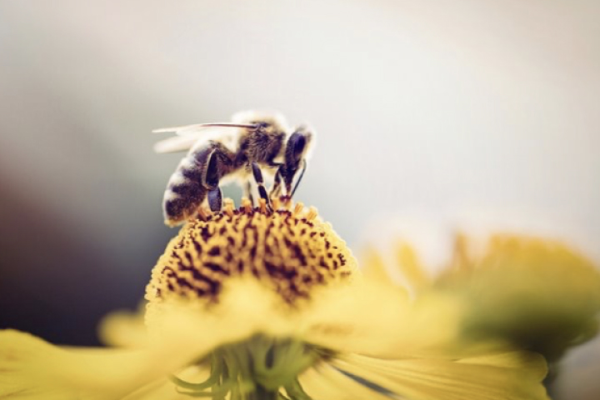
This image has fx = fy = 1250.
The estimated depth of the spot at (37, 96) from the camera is 4.2 in.
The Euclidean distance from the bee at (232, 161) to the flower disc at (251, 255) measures 0.4 in.
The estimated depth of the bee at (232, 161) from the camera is 4.0 in.
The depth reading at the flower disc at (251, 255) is 3.7 in.
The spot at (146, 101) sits 4.3 in from the camera.
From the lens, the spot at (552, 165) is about 4.1 in away.
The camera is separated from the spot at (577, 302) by 4.0 in.
